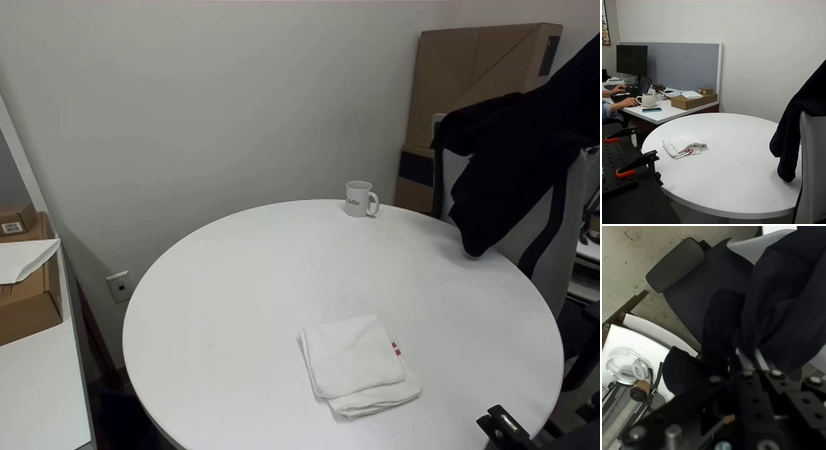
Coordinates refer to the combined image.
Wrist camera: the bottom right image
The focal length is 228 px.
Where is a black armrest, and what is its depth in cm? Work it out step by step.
Pixel: (675, 265)
Edges: (650, 285), (699, 245)
Apparent size = √((699 - 650)² + (285 - 245)²) = 63 px
Physical size ≈ 22.6 cm
Depth = focal length · physical size / apparent size = 228 · 22.6 / 63 = 81.8 cm
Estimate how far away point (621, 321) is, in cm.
116.9
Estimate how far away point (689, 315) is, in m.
1.055
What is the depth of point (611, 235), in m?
1.357
